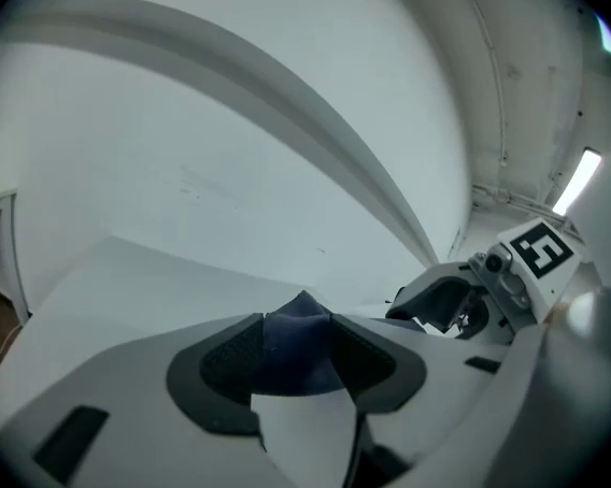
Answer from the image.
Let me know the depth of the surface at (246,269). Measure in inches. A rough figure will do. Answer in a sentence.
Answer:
From where the picture was taken, the surface at (246,269) is about 27 in away.
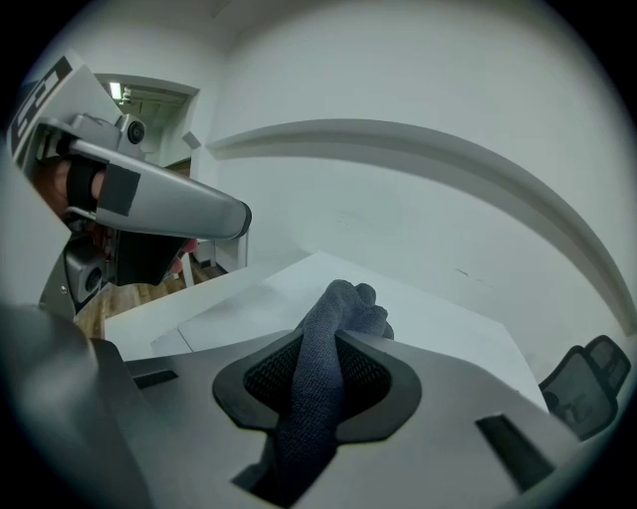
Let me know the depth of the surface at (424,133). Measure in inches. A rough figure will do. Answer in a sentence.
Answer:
From where the picture was taken, the surface at (424,133) is about 16 in away.
